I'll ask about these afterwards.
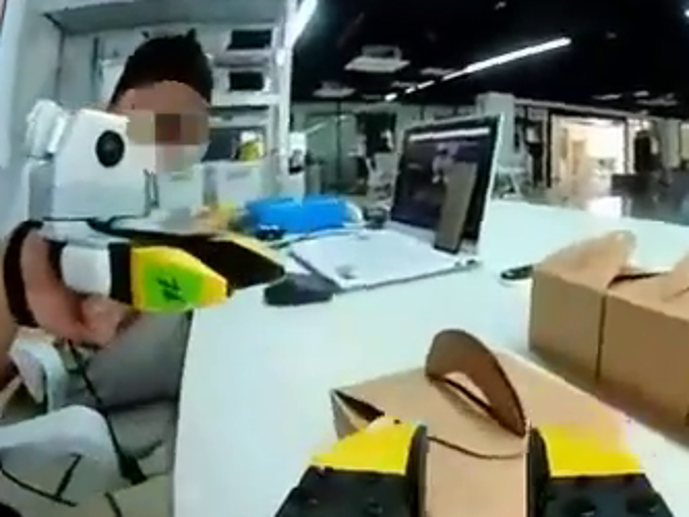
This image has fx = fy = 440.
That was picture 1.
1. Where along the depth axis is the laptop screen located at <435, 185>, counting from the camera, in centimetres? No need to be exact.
Its depth is about 82 cm.
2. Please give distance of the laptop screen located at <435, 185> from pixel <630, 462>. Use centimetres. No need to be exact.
It's about 78 cm.
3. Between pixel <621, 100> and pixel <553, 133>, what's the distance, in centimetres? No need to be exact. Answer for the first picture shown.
Around 102 cm, point to point.
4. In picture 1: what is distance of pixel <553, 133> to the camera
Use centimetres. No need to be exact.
480 cm.
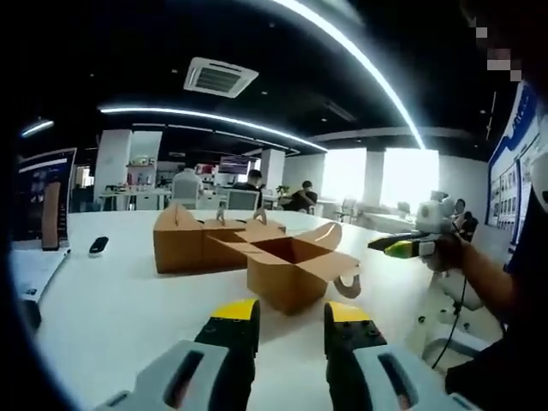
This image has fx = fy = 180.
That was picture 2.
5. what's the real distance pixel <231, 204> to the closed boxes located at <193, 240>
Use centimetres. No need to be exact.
I'd say 215 cm.
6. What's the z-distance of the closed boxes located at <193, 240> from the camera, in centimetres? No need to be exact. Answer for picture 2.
30 cm.
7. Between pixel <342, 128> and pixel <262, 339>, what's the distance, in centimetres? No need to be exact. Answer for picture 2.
I get 460 cm.
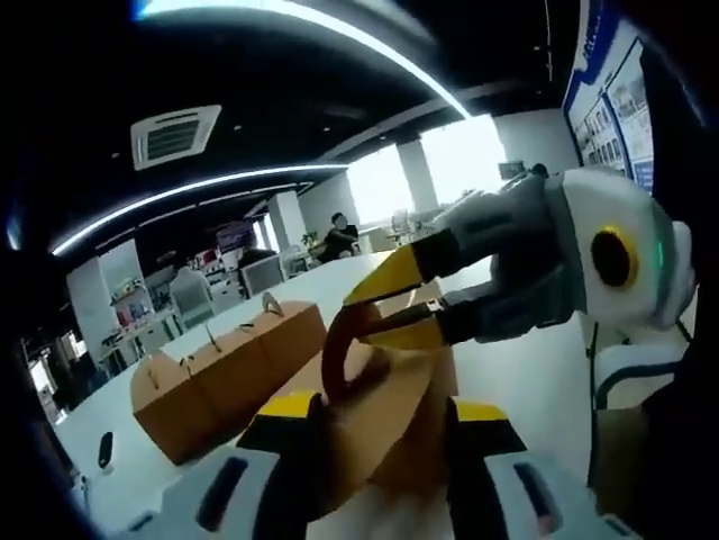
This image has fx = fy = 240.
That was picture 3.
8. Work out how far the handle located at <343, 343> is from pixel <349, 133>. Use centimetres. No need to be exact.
Around 457 cm.
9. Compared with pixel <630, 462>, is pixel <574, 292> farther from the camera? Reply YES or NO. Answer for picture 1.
YES
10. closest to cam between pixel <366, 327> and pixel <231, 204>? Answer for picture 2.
Pixel <366, 327> is nearer.
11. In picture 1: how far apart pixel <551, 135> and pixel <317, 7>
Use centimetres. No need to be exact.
Approximately 322 cm.
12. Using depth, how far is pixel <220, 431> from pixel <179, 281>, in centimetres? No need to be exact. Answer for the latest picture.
Straight line: 258 cm.
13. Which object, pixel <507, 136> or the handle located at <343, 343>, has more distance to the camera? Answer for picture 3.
Pixel <507, 136>, it's more distant.
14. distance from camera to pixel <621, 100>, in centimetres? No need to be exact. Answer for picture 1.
About 438 cm.
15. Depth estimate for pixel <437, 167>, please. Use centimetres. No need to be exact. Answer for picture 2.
292 cm from the camera.
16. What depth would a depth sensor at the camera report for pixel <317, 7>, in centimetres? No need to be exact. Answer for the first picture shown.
Maybe 409 cm.
